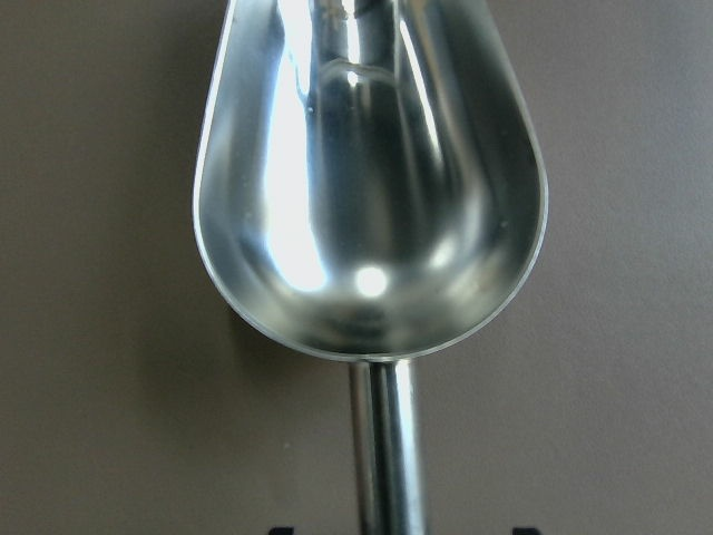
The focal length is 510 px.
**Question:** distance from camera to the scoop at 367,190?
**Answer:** About 15.7 cm.

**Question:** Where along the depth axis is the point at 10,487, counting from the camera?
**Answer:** About 17.8 cm.

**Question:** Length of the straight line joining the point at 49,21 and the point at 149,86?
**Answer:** About 4.5 cm.

